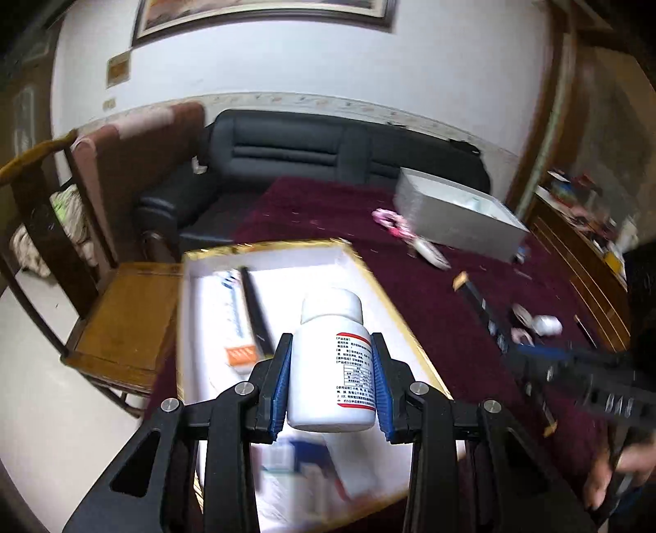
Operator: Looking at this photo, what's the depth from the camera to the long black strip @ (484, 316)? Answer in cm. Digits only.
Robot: 14.6
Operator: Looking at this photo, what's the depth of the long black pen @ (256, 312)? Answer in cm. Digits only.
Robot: 27.1
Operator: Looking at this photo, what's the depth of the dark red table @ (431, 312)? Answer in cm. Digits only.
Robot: 34.2
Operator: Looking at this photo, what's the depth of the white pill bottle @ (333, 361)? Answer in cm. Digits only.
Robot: 8.8
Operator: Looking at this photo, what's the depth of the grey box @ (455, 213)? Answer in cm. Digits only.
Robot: 42.9
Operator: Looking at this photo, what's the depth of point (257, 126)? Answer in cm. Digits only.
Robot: 119.8
